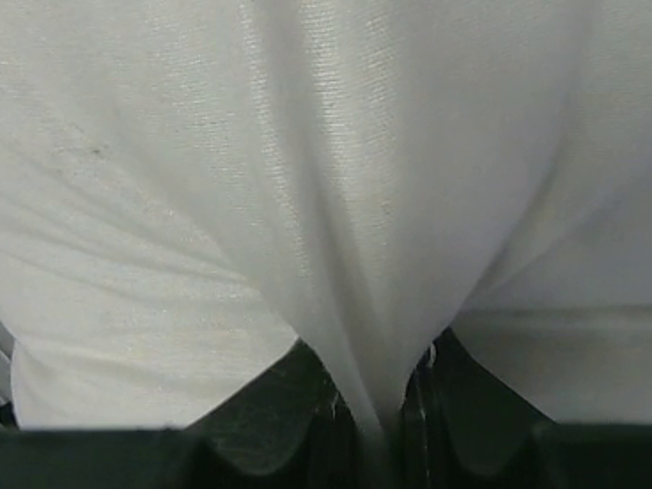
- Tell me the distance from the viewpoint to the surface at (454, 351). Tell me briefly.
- The camera sees the surface at (454, 351) at a depth of 0.107 metres.
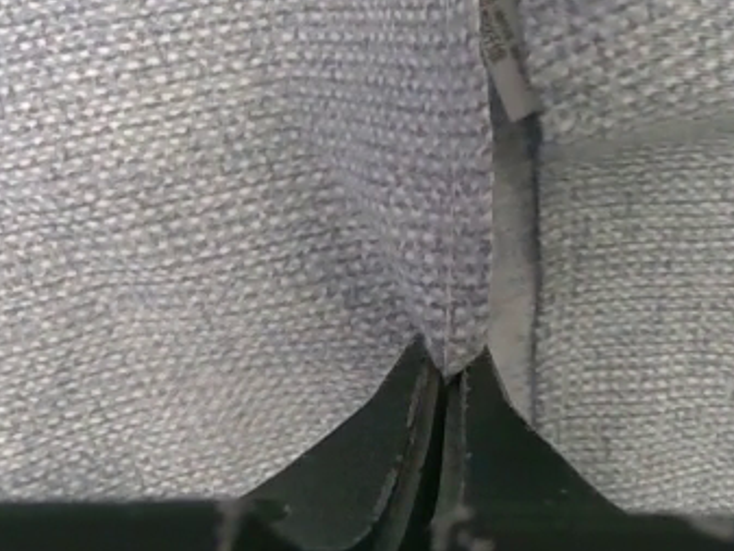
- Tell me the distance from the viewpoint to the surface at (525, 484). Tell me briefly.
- The camera sees the surface at (525, 484) at a depth of 0.082 metres.
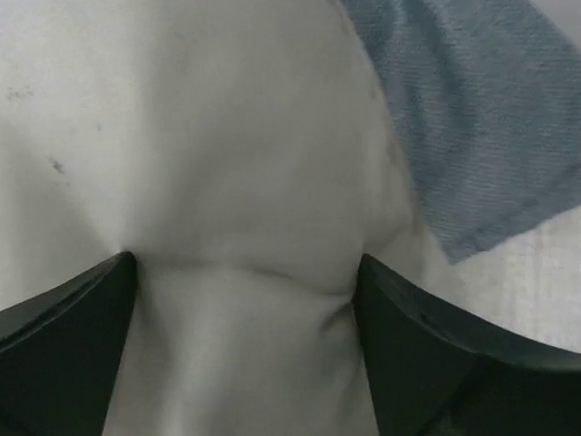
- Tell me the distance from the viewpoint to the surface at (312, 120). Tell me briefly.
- The camera sees the surface at (312, 120) at a depth of 0.155 metres.
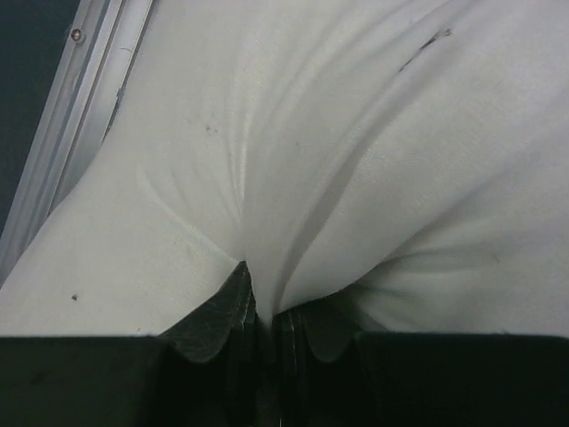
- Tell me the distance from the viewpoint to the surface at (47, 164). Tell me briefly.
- The camera sees the surface at (47, 164) at a depth of 0.343 metres.
